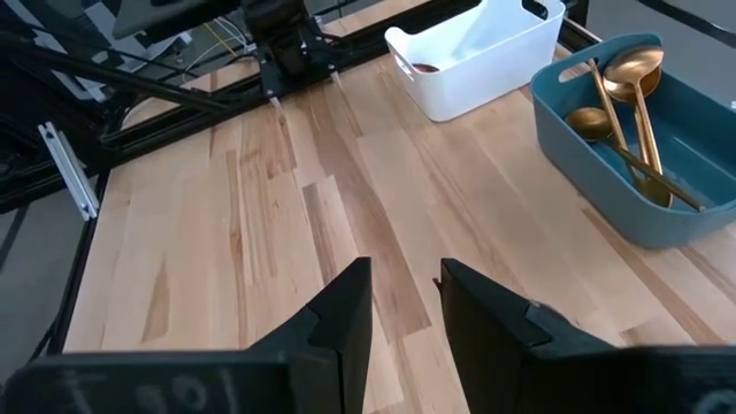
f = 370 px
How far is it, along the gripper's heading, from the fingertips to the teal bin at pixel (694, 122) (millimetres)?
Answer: Still 266 mm.
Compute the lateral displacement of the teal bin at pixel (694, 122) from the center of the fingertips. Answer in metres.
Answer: Something like 0.295 m to the right.
